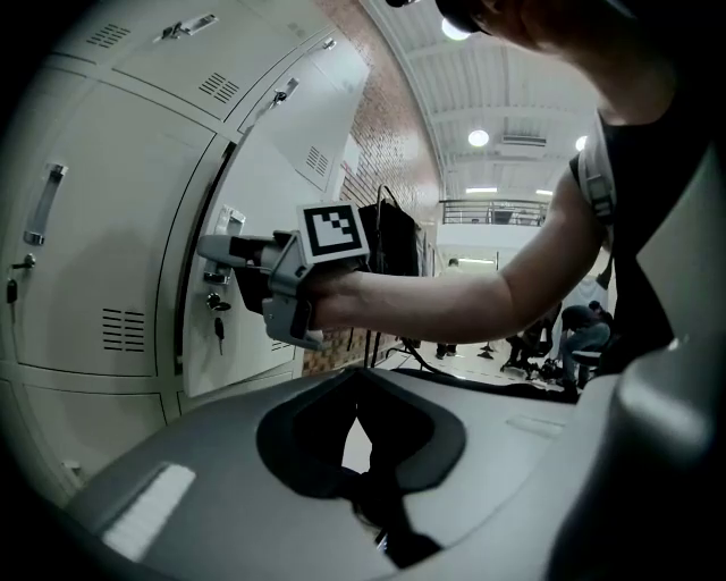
[INFO] the door at pixel column 273, row 171 depth estimate: 30.4 cm
[INFO] the surface at column 318, row 247 z-depth: 15.4 cm
[INFO] the surface at column 379, row 179–the surface at column 306, row 257 distance: 169.8 cm
[INFO] estimated depth of the surface at column 436, row 334: 19.5 cm
[INFO] viewer distance to the surface at column 452, row 149: 311.2 cm
[INFO] distant one of the surface at column 379, row 179, the surface at column 306, row 257: the surface at column 379, row 179
[INFO] more remote of the surface at column 376, row 184 and the surface at column 329, row 354: the surface at column 376, row 184
